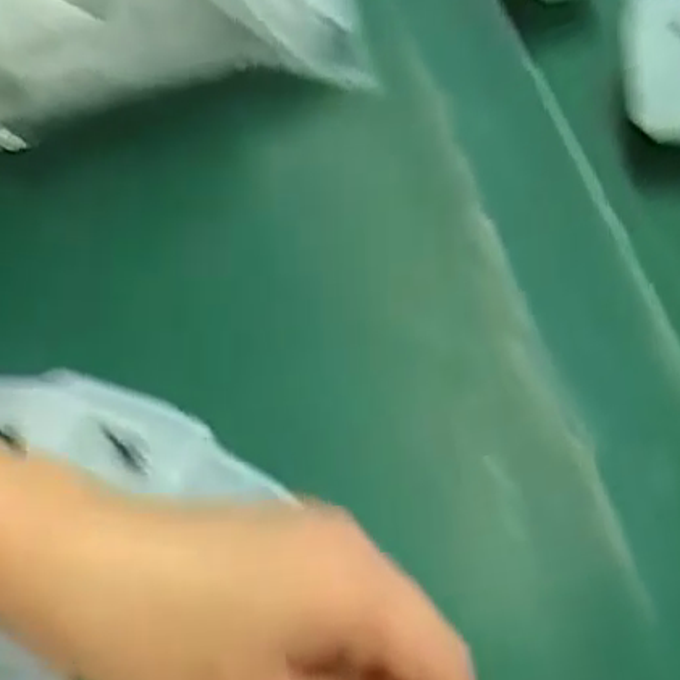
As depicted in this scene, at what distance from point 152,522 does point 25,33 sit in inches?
8.76

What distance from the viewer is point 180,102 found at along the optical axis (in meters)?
0.405

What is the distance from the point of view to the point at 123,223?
42.8cm

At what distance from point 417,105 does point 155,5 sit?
0.392 feet

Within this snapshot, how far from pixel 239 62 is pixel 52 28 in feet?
0.238

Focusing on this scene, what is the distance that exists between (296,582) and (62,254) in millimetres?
241

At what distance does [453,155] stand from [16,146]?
0.178 meters

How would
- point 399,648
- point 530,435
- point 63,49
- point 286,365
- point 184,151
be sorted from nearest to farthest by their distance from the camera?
point 399,648
point 530,435
point 63,49
point 184,151
point 286,365

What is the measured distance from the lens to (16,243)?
41.9 centimetres

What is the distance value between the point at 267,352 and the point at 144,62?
0.148 m

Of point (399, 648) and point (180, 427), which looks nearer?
point (399, 648)

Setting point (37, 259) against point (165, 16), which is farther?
point (37, 259)

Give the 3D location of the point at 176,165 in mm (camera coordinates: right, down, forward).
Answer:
(-70, -75, 422)

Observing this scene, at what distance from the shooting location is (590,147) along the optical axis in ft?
1.370

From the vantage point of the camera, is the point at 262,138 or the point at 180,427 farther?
the point at 262,138

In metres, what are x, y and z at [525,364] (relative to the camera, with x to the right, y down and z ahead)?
(0.069, 0.009, 0.356)

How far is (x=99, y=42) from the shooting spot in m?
0.378

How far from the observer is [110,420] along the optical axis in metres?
0.347

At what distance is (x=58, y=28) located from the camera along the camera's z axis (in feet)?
1.232

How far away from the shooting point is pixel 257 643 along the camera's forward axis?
0.227m

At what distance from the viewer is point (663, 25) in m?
0.398

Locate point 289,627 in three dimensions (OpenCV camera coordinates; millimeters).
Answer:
(-12, 69, 231)

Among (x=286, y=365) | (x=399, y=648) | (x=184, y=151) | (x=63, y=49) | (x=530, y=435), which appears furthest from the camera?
(x=286, y=365)
